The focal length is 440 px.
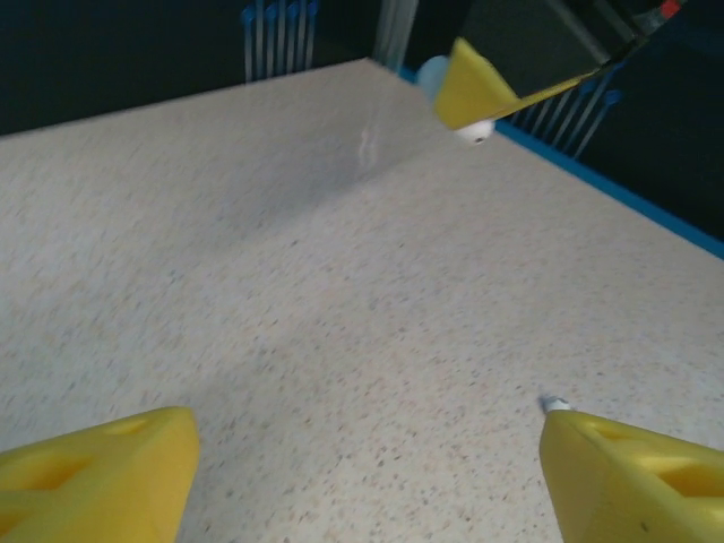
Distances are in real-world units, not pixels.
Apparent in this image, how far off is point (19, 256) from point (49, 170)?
0.116 metres

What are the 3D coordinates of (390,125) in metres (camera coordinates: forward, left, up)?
(0.599, -0.039, 0.199)

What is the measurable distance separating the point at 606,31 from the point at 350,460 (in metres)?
0.260

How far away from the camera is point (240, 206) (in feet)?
1.405

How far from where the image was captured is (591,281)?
1.463ft

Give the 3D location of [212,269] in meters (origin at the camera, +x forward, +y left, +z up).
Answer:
(0.367, 0.125, 0.001)

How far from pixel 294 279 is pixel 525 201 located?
30.7cm

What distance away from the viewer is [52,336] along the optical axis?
0.984ft

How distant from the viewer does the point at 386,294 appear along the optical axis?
382 mm

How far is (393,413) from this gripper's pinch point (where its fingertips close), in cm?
22.4

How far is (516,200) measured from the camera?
524 mm

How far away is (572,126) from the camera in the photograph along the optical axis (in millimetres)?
627

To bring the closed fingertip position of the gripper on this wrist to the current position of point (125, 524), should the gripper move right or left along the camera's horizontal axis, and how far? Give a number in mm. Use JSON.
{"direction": "left", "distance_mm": 38}

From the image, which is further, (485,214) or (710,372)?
(485,214)

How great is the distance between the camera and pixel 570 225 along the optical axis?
50.8 cm

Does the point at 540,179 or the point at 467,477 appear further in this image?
the point at 540,179

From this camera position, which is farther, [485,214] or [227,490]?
[485,214]

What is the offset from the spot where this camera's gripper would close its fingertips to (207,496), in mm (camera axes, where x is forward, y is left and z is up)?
(157, 90, -95)

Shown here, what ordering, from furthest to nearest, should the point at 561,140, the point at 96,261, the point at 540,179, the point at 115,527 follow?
the point at 561,140 → the point at 540,179 → the point at 96,261 → the point at 115,527

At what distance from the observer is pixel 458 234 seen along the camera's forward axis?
45.9 centimetres

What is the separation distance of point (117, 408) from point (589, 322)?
388mm

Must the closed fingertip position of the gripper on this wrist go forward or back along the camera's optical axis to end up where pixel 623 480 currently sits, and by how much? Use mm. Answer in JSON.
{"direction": "back", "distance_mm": 28}

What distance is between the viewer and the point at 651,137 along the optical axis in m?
0.567

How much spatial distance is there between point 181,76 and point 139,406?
42.3 cm

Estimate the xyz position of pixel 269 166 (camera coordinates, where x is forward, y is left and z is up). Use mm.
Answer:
(482, 101, 114)

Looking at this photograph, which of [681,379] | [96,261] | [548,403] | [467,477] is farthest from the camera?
[681,379]

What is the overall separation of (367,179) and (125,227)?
0.251 m
